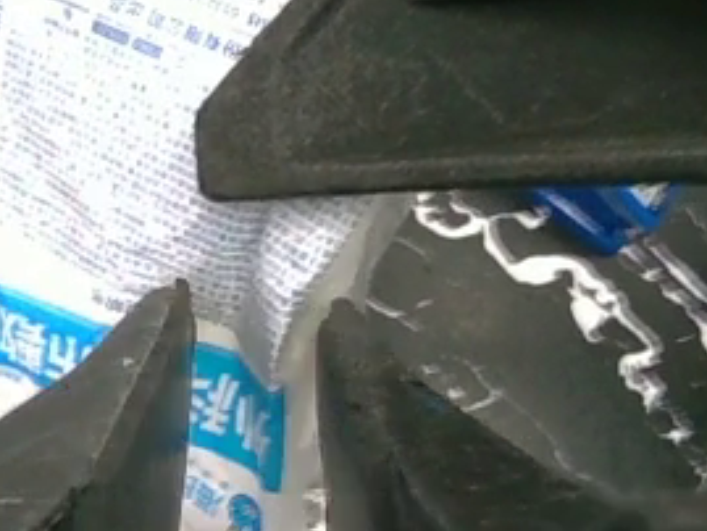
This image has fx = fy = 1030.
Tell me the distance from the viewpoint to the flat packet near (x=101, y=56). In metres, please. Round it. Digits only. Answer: 0.14
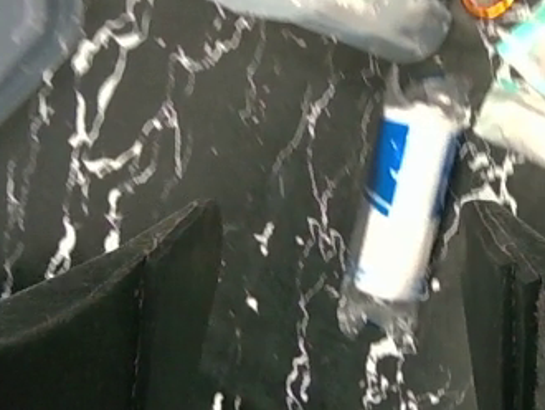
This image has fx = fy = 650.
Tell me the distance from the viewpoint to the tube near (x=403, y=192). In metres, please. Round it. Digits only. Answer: 0.26
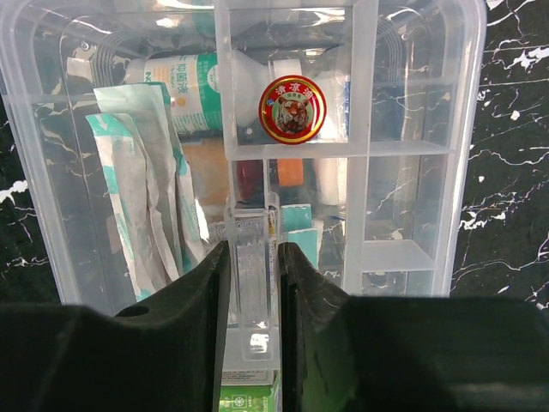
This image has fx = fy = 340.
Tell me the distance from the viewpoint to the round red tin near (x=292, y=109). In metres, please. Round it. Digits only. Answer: 0.13
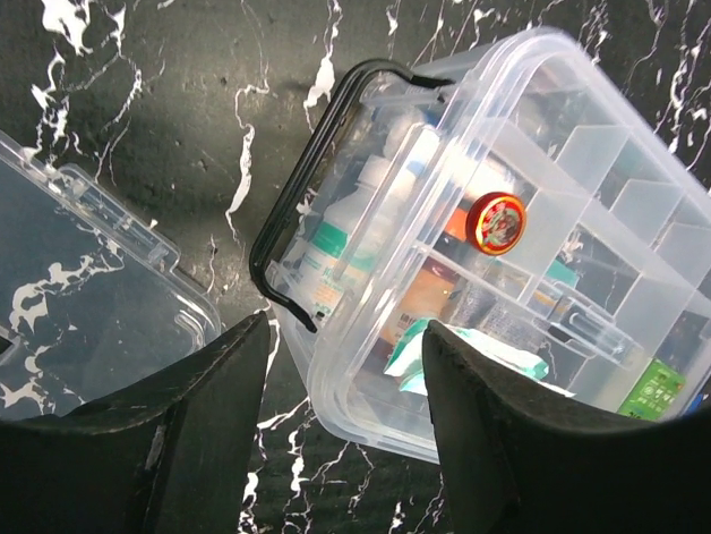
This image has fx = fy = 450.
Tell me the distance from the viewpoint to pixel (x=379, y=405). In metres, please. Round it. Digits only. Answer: 0.17
